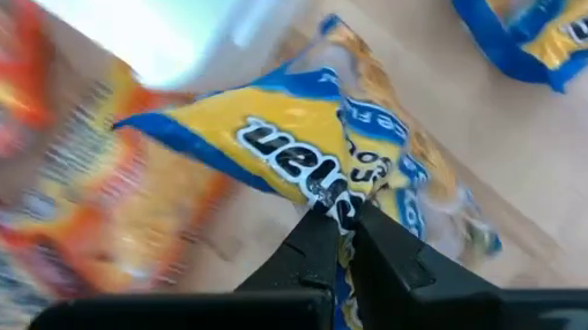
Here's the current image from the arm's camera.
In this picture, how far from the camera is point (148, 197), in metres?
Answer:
0.217 metres
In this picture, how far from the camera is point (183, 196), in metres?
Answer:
0.217 metres
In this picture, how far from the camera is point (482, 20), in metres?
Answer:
0.196 metres
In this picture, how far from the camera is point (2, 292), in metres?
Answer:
0.248 metres
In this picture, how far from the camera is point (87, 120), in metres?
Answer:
0.240 metres
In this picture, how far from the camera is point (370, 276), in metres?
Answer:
0.081 metres
